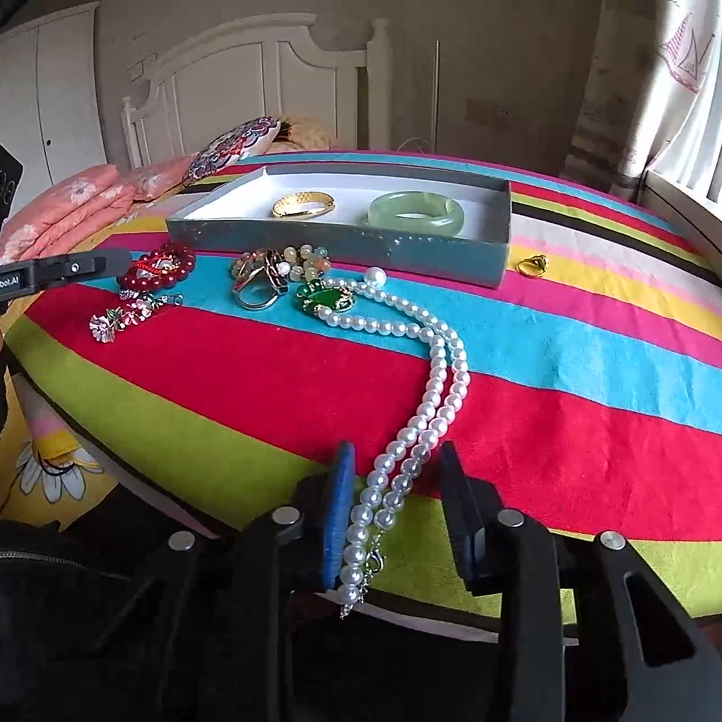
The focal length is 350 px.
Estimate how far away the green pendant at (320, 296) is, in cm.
21.1
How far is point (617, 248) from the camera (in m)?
0.281
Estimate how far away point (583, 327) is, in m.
0.187
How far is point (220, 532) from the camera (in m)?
0.111
